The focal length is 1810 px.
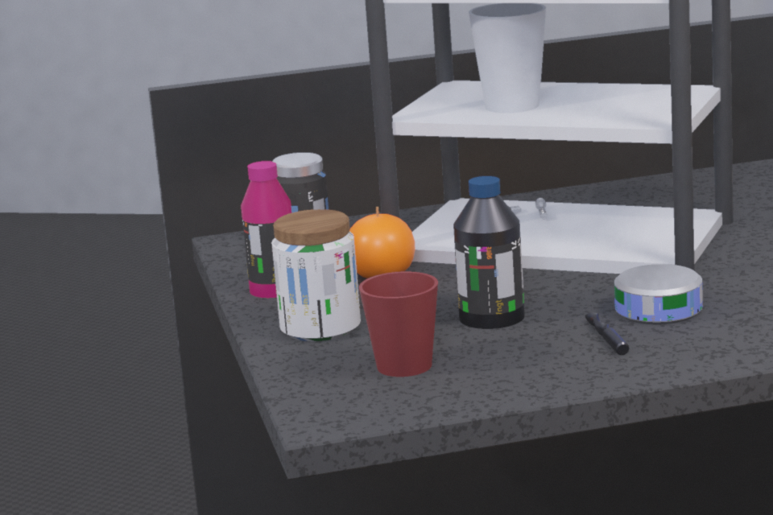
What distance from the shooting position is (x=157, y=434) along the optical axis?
12.810ft

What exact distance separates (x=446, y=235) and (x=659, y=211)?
0.244m

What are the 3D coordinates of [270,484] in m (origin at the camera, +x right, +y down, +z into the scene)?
(-0.160, 0.313, 2.494)

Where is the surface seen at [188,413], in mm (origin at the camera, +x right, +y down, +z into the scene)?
(-266, 210, 2437)

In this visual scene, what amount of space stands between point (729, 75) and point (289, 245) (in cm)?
55.1

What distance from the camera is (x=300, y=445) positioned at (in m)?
1.529

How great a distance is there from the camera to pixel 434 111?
1960 millimetres

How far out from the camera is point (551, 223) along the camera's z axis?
202.1cm

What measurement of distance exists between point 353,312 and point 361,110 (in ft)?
2.132

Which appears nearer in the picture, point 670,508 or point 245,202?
point 245,202

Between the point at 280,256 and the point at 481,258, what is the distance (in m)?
0.193

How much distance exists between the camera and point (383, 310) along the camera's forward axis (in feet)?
5.352

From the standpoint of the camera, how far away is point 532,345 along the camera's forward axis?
5.607 feet

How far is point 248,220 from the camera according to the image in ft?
6.146

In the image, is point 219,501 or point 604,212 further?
point 219,501

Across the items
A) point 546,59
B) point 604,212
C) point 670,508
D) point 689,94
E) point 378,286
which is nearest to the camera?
point 378,286

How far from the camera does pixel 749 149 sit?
2510 millimetres
